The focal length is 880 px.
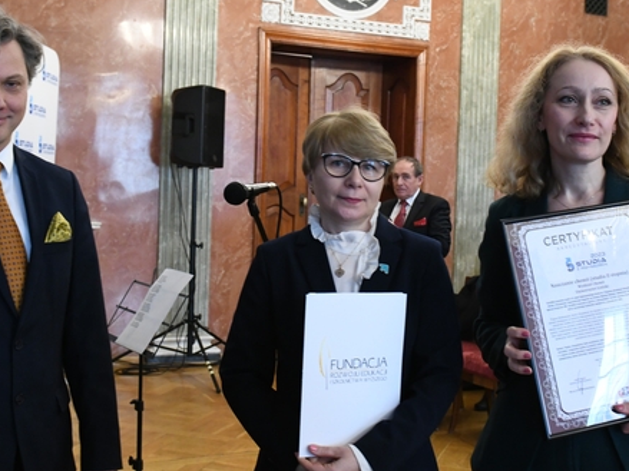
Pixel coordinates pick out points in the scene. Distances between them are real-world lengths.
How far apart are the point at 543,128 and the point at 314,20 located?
586 cm

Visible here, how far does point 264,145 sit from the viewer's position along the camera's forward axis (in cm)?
747

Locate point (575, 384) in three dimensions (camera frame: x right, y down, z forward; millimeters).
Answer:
(463, 265, 1558)

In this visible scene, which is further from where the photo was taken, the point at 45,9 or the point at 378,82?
the point at 378,82

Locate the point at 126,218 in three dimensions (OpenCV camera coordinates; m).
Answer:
(-1.48, -0.13, 6.97)

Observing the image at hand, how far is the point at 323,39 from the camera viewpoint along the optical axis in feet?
24.4

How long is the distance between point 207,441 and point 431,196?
2561 mm

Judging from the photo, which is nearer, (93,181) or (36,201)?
(36,201)

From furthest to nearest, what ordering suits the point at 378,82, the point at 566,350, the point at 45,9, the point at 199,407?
1. the point at 378,82
2. the point at 45,9
3. the point at 199,407
4. the point at 566,350

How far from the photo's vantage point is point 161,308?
2762mm

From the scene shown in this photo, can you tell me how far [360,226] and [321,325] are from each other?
0.25m

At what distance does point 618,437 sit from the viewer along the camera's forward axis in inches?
62.4

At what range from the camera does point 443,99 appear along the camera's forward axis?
7906mm

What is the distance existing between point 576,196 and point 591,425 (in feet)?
1.46

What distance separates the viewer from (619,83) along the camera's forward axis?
170cm

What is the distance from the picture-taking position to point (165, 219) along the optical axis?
7.02m

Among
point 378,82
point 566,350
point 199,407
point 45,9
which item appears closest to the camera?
point 566,350

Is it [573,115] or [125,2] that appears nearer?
[573,115]

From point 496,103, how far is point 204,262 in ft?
10.1

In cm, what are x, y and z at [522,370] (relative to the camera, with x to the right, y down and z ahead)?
(37, 24, 155)

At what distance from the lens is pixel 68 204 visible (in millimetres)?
1871

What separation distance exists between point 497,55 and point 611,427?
22.4 ft

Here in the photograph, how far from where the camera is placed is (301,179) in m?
7.85
